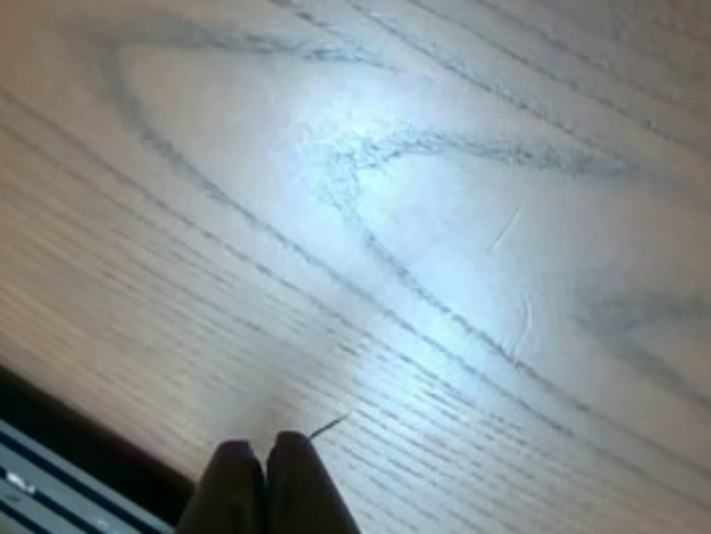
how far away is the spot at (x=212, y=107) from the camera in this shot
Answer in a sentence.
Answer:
The depth of the spot at (x=212, y=107) is 11.3 inches.
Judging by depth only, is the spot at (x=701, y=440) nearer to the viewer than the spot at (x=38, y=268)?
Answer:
yes
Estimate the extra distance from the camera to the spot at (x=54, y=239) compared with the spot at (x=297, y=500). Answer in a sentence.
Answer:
The spot at (x=54, y=239) sits deeper in the scene than the spot at (x=297, y=500), by 10.0 inches.
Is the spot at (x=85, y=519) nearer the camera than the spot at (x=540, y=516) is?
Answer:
no
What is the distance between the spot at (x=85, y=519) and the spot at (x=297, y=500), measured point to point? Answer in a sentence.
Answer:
The spot at (x=85, y=519) and the spot at (x=297, y=500) are 12.6 inches apart.
